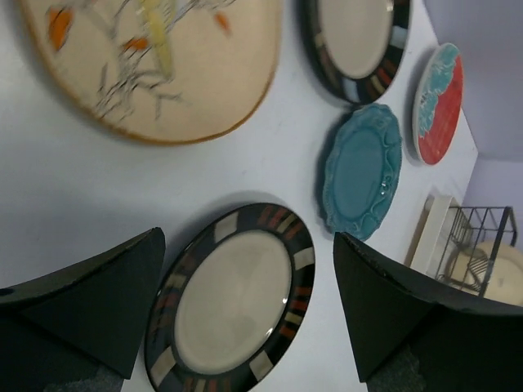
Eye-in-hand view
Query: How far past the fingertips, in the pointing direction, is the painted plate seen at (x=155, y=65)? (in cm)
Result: Moving straight along its axis, the tool tip reaches the level of the painted plate seen at (x=155, y=65) after 14.2 centimetres.
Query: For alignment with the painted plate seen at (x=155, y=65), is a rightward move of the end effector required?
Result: no
